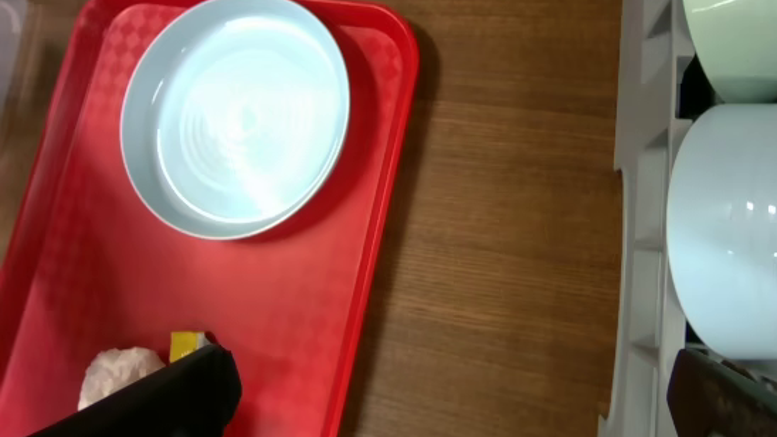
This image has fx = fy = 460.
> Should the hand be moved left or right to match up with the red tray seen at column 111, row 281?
Left, that's it.
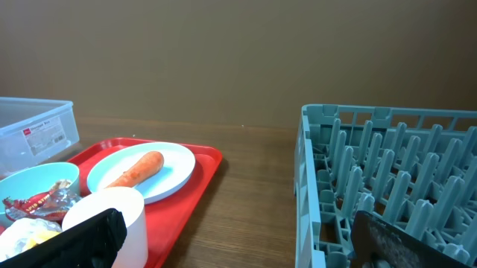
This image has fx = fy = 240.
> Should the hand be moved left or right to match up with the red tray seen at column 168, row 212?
Left, that's it.
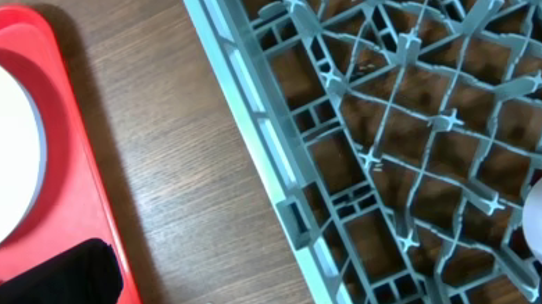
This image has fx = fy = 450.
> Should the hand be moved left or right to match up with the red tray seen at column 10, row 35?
Left, that's it.
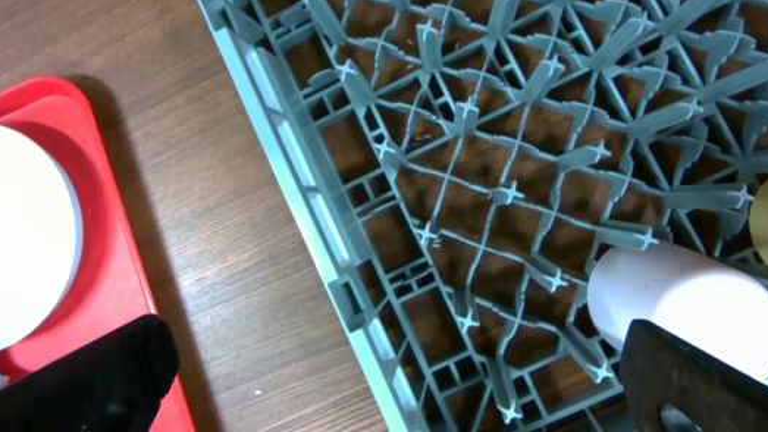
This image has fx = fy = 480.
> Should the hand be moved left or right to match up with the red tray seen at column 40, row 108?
Left, that's it.
